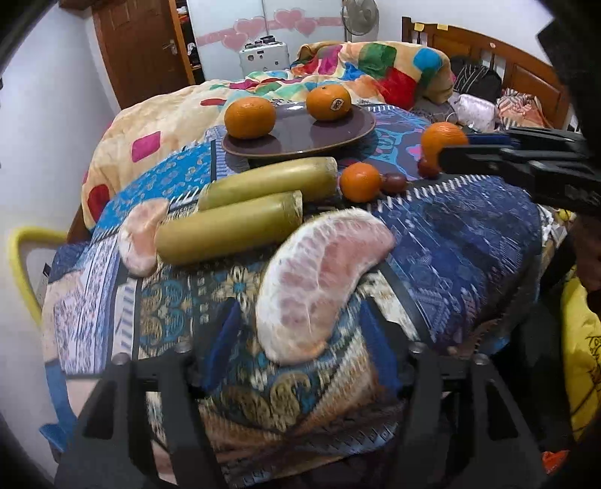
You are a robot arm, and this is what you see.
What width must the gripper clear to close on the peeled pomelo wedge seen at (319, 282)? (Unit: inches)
about 1.9 in
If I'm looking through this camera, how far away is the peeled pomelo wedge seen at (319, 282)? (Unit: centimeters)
about 12.3 cm
